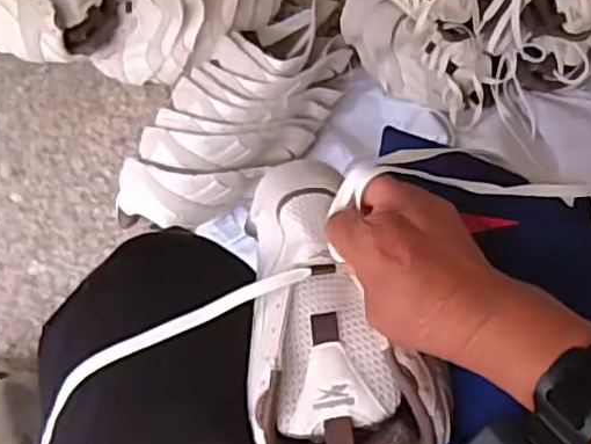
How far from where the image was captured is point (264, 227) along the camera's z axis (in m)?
0.47

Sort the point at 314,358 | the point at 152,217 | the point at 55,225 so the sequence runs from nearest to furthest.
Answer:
the point at 314,358 → the point at 152,217 → the point at 55,225

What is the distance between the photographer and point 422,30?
80.1cm

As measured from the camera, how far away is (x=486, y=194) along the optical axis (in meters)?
0.44

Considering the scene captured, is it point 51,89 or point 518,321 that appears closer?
point 518,321

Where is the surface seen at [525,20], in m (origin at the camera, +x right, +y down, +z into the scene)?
(0.275, -0.242, 0.808)

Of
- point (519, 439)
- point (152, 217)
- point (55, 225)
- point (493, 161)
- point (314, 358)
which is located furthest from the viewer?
point (55, 225)

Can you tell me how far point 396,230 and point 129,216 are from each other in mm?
547

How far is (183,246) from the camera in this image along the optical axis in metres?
0.53

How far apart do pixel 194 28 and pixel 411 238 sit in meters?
0.61

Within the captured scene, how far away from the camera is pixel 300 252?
445 mm

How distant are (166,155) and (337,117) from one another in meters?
0.25

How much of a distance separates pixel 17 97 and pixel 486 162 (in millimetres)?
780

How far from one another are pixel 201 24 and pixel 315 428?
2.072ft

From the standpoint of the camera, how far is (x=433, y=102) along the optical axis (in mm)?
896

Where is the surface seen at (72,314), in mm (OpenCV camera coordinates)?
(-147, 61, 504)

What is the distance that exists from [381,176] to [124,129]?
67.0cm

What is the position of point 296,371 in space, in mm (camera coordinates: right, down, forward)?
(2, 83, 405)

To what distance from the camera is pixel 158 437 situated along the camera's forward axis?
39.7 centimetres

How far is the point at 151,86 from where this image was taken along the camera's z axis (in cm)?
101.3

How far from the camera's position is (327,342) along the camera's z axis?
0.41m

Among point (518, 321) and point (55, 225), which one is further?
point (55, 225)
